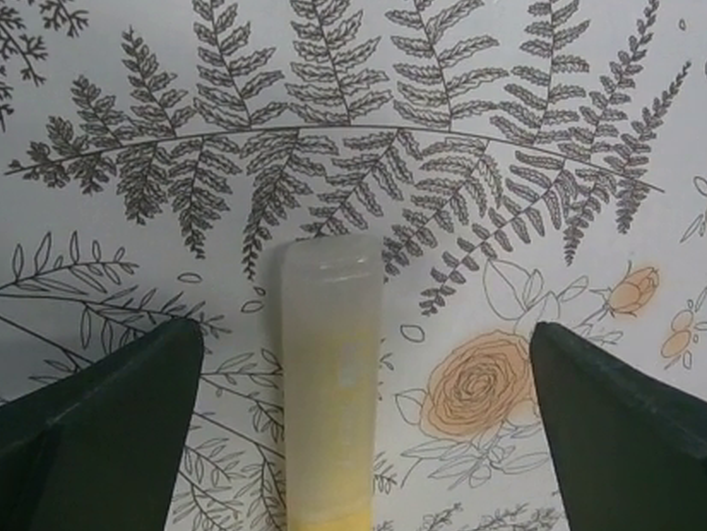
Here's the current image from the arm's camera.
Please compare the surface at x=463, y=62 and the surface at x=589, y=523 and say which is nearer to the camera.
the surface at x=589, y=523
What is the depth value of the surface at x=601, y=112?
16.6 centimeters
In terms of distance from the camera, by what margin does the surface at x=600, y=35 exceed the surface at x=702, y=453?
7.7 centimeters
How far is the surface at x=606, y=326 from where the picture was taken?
21.0 centimeters
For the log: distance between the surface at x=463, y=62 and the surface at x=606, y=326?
10.7 centimeters
